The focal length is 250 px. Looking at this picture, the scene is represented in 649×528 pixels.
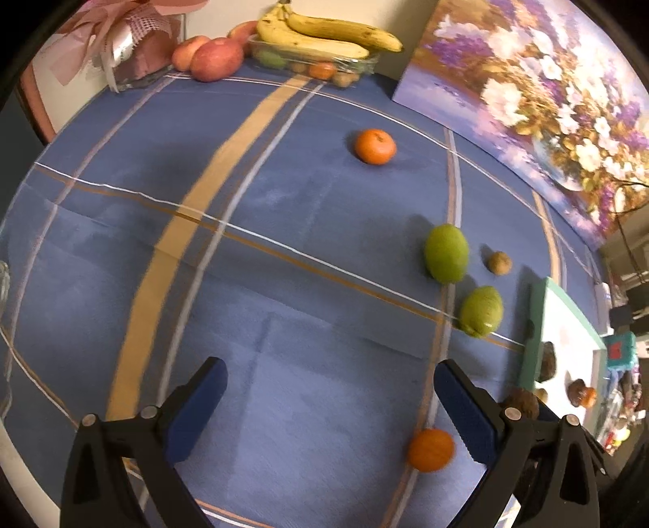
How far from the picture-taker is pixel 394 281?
0.637ft

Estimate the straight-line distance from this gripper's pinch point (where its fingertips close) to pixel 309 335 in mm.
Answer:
40

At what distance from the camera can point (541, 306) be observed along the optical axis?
20.0cm

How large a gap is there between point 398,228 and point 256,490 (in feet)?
0.788

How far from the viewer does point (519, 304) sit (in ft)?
0.728

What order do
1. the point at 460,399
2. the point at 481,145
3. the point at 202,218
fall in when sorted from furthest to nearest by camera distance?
the point at 481,145 > the point at 202,218 > the point at 460,399

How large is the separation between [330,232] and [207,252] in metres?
0.097

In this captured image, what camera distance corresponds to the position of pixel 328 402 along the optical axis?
15.8 cm

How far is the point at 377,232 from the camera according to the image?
8.01 inches

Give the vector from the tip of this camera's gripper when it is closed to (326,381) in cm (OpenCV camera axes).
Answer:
(-0.1, 3.1, 3.1)

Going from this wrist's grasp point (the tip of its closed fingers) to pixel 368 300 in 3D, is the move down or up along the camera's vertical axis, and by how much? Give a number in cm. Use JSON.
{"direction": "up", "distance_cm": 2.4}

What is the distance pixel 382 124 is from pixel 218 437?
0.352 m

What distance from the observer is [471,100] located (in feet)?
0.793

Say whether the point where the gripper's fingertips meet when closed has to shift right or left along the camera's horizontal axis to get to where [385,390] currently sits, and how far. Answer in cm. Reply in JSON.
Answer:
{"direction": "right", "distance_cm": 4.2}

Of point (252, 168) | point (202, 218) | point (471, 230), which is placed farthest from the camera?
point (471, 230)

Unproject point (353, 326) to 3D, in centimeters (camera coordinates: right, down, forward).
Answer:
(1.8, 2.9, 17.7)

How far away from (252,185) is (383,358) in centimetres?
17.4

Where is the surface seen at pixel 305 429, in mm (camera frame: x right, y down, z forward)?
(-16, 97, 149)

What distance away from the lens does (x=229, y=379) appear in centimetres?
14.9

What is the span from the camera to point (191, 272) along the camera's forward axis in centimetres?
16.2

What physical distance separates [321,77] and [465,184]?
0.247 meters

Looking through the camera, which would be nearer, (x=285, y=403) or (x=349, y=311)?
(x=285, y=403)

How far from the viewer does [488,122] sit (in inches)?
10.18

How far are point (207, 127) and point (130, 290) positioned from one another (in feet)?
0.599

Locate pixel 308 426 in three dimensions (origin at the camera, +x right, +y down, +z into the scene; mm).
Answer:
(-13, 96, 150)

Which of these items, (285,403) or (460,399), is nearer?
(460,399)
